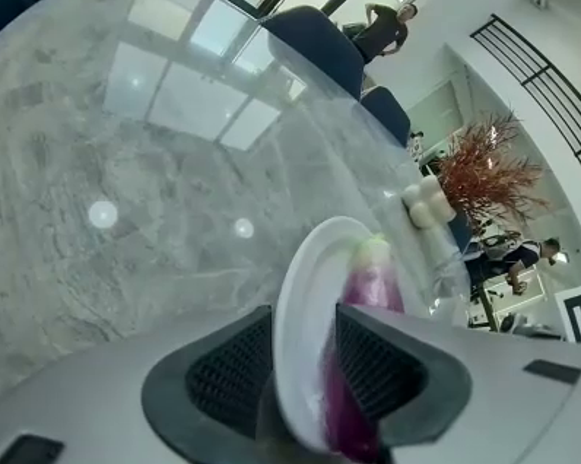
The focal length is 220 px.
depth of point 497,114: 2755 millimeters
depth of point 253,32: 281 millimeters
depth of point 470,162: 279 millimeters
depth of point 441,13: 2099 millimeters
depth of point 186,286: 100 millimeters
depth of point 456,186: 322 millimeters
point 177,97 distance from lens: 134 millimeters
